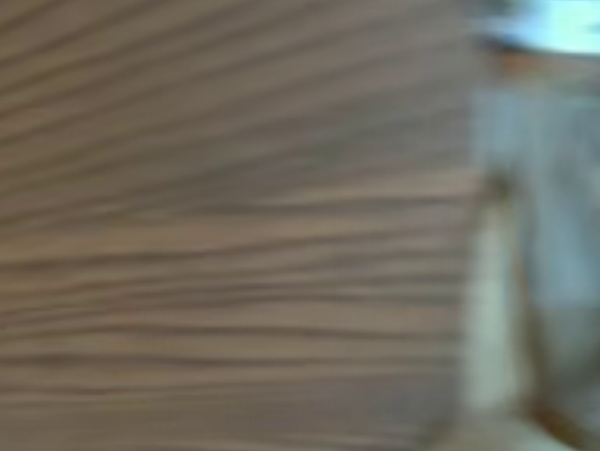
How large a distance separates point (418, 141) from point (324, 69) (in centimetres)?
3.0

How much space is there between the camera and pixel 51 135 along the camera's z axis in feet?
0.973

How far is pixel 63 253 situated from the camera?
0.304 metres

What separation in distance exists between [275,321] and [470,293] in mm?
56

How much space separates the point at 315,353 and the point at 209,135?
66 mm

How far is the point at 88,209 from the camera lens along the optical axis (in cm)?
29.7

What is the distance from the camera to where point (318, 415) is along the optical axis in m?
0.282

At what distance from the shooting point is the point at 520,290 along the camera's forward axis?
249 millimetres

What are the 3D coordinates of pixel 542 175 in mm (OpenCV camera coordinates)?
(57, -11, 238)

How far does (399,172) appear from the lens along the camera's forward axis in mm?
258

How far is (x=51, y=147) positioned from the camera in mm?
298

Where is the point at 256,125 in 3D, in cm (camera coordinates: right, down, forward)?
(-1.2, -2.6, 27.1)

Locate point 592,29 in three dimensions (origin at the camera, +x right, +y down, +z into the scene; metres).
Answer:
(0.057, -0.038, 0.198)

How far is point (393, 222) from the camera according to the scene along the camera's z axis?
0.859 feet

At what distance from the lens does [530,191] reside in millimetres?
242

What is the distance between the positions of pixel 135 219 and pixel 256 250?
0.128ft

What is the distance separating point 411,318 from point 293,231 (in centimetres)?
3.9
